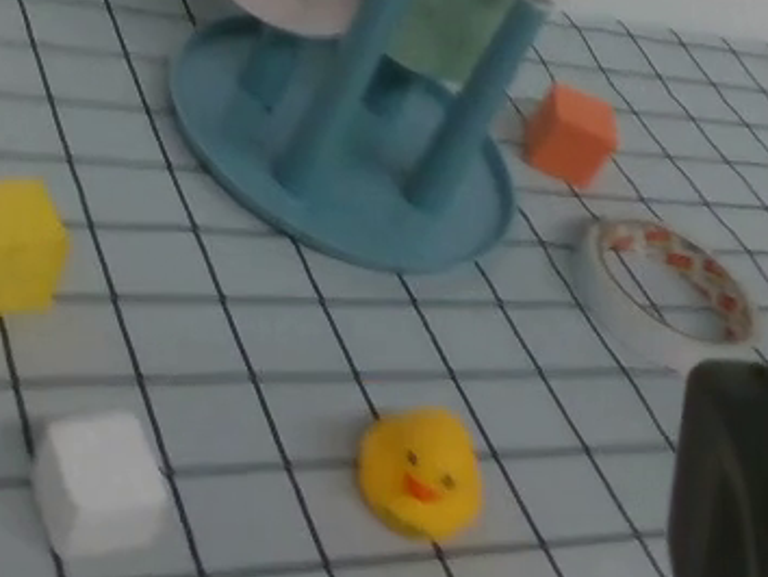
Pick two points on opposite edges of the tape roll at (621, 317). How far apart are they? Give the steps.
True size ~ 9.7 cm
Edge pixels: (578, 254), (753, 341)
Size in the image = sqrt((753 - 578)**2 + (341 - 254)**2) = 195 px
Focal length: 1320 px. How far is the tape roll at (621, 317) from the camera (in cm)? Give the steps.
Depth = focal length * true size / size in the image = 1320 * 9.7 / 195 = 65.7 cm
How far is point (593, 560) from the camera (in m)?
0.533
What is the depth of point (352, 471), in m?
0.526
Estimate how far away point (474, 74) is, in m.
0.635
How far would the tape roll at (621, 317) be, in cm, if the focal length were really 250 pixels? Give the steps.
Depth = focal length * true size / size in the image = 250 * 9.7 / 195 = 12.4 cm
